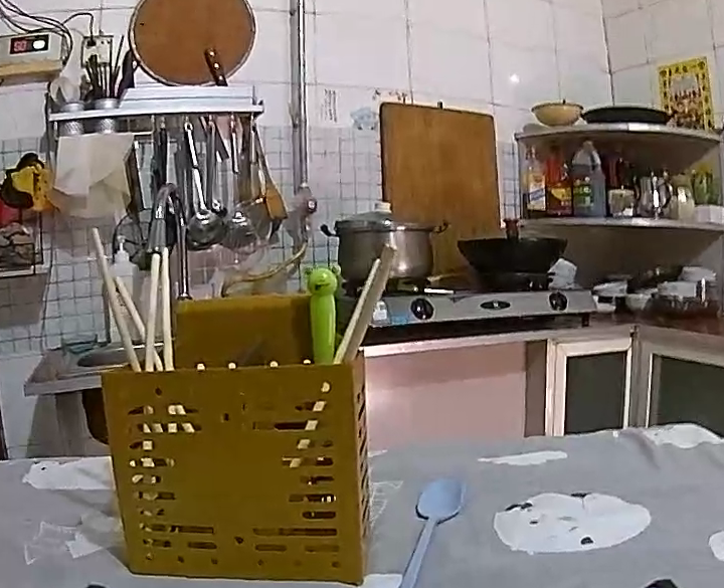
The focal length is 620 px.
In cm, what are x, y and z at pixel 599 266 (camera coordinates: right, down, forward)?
(91.7, -12.8, 229.2)

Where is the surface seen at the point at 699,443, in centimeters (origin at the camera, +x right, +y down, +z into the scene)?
(32.7, 13.3, 52.3)

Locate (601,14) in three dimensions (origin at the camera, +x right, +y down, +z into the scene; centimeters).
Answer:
(100.5, -125.0, 235.3)

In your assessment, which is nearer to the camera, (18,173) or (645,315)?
(18,173)

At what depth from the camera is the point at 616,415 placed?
1.63m

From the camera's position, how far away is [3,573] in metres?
0.33

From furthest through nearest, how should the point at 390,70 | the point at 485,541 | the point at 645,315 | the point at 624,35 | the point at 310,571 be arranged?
the point at 624,35
the point at 390,70
the point at 645,315
the point at 485,541
the point at 310,571

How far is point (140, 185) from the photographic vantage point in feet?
5.26

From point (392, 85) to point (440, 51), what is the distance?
0.805 feet

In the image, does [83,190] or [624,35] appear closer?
[83,190]

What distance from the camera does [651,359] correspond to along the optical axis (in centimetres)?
158.0

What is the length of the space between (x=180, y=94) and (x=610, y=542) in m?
1.62

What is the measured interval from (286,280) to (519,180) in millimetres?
945

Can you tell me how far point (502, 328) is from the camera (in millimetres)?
1484

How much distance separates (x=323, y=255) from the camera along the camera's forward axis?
6.048ft

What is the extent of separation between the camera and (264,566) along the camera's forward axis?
33.7cm

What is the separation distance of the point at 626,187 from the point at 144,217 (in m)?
1.58

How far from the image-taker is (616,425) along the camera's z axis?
1632 millimetres

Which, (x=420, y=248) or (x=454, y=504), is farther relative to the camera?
(x=420, y=248)

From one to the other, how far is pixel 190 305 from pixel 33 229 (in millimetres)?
1302

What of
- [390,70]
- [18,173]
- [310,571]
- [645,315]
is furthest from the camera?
[390,70]

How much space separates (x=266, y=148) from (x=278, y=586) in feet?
5.24

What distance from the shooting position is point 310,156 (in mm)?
1845
